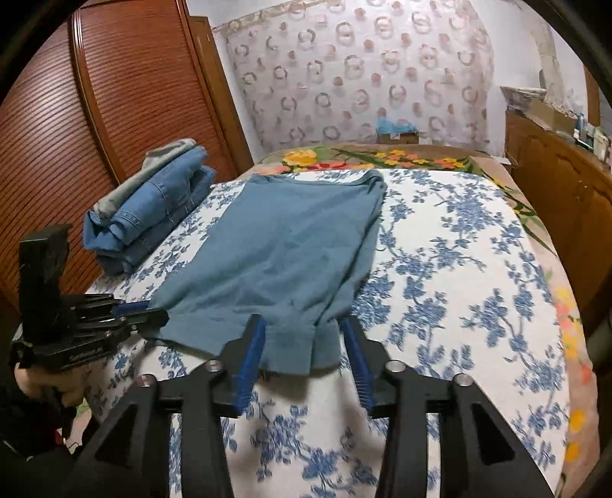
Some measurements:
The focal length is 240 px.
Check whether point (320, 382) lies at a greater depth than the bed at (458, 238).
No
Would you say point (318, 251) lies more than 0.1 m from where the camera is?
Yes
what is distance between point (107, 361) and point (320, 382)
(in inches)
About 10.3 in apart.
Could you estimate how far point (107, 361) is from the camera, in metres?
The depth is 0.211 m.
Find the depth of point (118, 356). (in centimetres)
21.3 cm.
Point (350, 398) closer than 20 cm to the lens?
Yes
